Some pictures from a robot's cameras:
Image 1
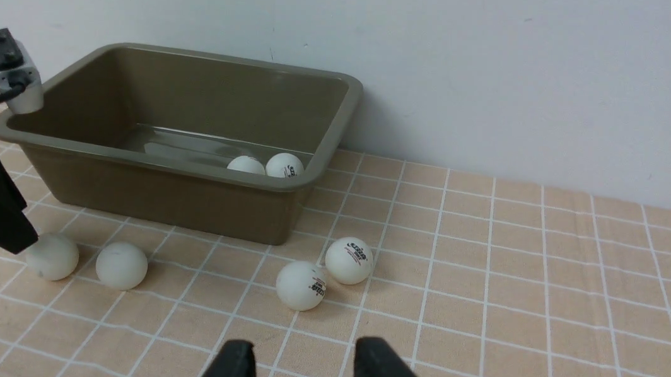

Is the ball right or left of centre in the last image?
Left
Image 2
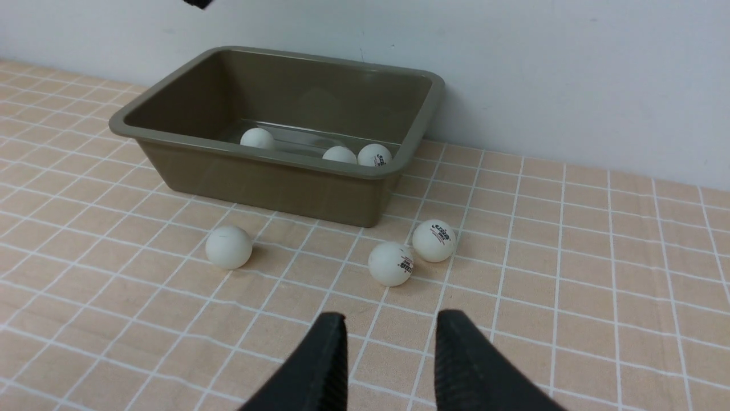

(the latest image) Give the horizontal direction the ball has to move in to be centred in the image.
Right
